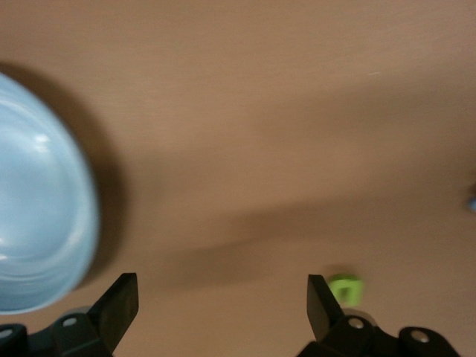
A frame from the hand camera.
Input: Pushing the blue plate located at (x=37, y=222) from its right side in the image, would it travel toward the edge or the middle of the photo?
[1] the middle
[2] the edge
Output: 2
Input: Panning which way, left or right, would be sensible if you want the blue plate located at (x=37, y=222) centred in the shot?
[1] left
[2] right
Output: 1
